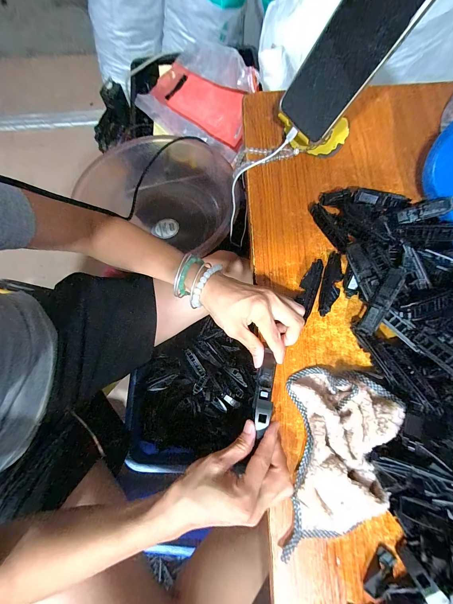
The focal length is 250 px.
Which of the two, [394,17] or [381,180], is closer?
[394,17]

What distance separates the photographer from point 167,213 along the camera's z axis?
70.2 centimetres

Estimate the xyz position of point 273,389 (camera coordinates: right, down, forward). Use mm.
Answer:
(55, 102, 294)

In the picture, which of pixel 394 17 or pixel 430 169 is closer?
pixel 394 17

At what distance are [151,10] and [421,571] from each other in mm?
1412

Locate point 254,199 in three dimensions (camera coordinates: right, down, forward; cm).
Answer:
(3.9, -14.3, 35.3)

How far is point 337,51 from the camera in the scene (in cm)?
28.6

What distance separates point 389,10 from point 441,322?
309mm

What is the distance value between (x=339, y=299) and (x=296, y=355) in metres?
0.090

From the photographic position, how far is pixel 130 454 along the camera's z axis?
55.0cm

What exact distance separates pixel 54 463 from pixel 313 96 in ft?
2.071

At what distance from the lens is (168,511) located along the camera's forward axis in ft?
0.742

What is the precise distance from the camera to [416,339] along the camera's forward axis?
0.888ft

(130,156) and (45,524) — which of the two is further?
(130,156)

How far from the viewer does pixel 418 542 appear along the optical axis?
9.61 inches

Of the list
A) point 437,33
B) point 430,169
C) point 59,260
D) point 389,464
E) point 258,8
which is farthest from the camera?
point 59,260

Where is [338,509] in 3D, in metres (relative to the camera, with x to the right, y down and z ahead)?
(0.111, 0.205, 0.249)

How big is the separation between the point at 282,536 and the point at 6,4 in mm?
2821

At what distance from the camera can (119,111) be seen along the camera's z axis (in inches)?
35.85

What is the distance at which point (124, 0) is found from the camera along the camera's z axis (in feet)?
2.645

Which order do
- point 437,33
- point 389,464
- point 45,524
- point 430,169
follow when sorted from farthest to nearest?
point 437,33, point 430,169, point 45,524, point 389,464

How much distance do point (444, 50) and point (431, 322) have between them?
0.662 m

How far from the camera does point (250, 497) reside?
216mm
